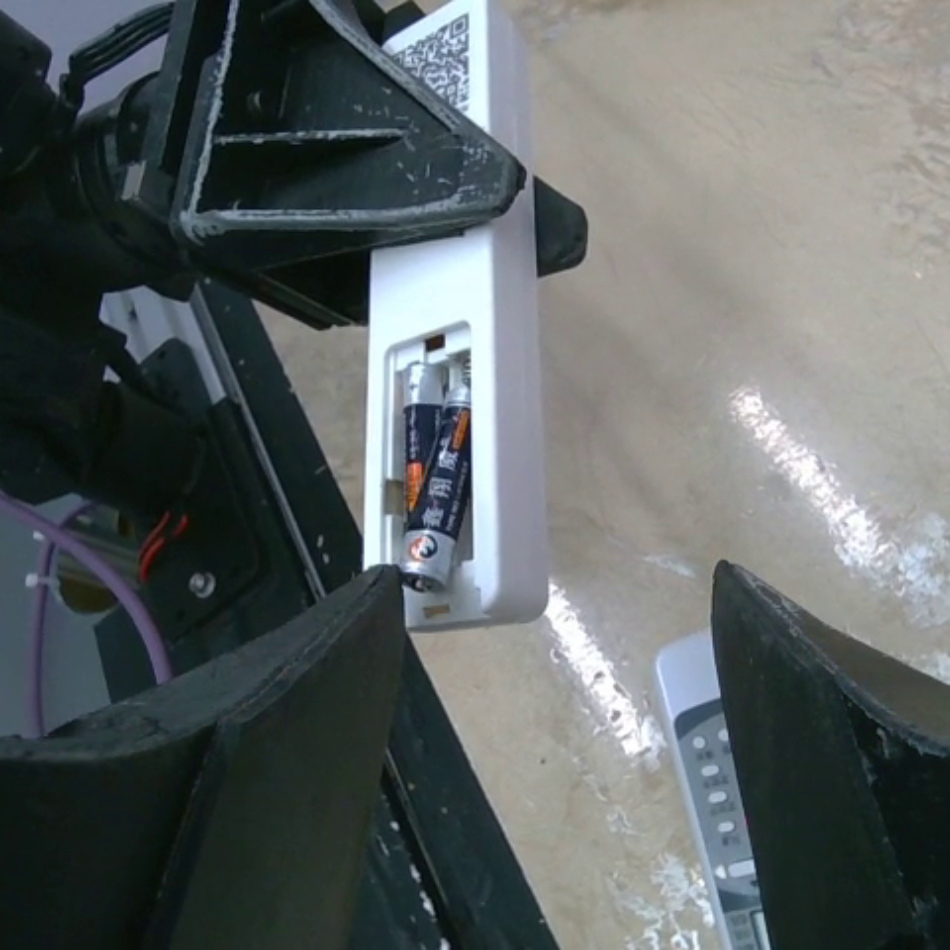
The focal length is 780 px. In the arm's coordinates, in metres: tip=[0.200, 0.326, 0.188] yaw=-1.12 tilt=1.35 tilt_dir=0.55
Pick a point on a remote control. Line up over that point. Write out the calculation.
Remote control: at (685, 664)
Going straight down, the gripper lands at: (562, 586)
Offset right in the image ≈ -0.016 m (measured in the arm's xy plane; from this camera angle, the point appears right of the landing spot)
Offset up in the image ≈ 0.019 m (measured in the arm's xy plane; from this camera angle, the point appears below the landing spot)
Image right, in the arm's axes = (cos(yaw), sin(yaw)) = (cos(-1.12), sin(-1.12)) = (0.436, -0.900)
Image up, in the arm's axes = (-sin(yaw), cos(yaw)) = (0.900, 0.436)
Move = offset right × image right + offset up × image up = -0.016 × (0.436, -0.900) + 0.019 × (0.900, 0.436) = (0.010, 0.023) m
Target = tip + move = (0.200, 0.326) + (0.010, 0.023) = (0.210, 0.349) m
Distance to move = √(0.010² + 0.023²) = 0.025 m
Lined up to begin with (within 0.02 m)? 0.025 ≥ 0.02, so no
